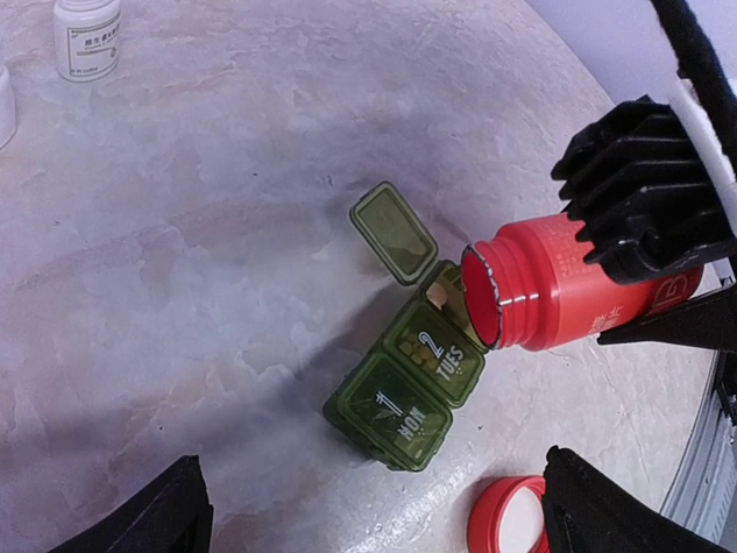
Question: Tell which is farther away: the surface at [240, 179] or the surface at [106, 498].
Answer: The surface at [240, 179].

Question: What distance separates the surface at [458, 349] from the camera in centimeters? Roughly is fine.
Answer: 16 cm.

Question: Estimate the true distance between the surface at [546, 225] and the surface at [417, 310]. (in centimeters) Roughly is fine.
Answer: 6 cm.

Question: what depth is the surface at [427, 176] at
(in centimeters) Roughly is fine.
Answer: 23 cm.

